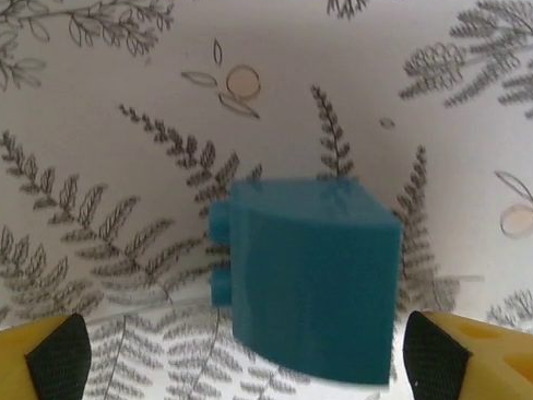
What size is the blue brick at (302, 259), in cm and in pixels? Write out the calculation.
Physical size ≈ 3.9 cm
Opposite edges: (294, 369), (309, 179)
Apparent size = √((309 − 294)² + (369 − 179)²) = 191 px
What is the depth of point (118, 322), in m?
0.109
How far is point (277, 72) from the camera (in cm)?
9.3
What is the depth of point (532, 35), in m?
0.091
